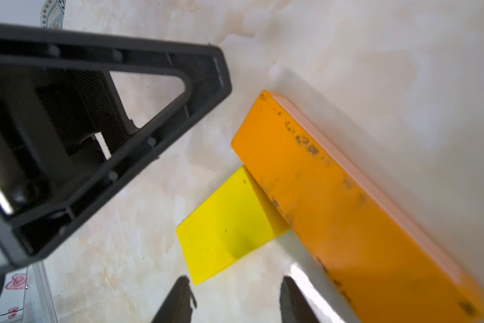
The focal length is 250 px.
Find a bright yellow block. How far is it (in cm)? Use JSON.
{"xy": [235, 221], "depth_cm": 10.9}
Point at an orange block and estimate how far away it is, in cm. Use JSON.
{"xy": [413, 298], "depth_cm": 6.7}
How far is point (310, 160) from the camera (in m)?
0.087
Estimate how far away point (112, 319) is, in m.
0.231
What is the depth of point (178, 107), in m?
0.084
